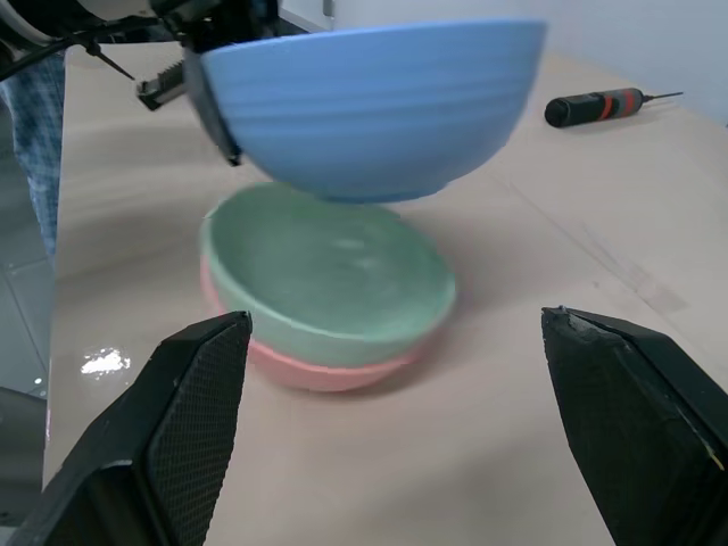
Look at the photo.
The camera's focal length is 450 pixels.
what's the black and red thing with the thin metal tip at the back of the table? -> It looks like a screwdriver.
If you measured from the camera, how much farther would the green bowl at 330,267 be than the pink bowl at 313,369 (inches)? -> 3.1 in
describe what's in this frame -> A gripper holds a blue bowl above a green bowl nested in a pink one on a pale tabletop, with a screwdriver lying behind and another gripper's dark fingers in the foreground.
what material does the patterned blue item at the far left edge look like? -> It looks like woven fabric.
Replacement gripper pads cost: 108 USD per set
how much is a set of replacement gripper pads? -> A set costs 108 USD.
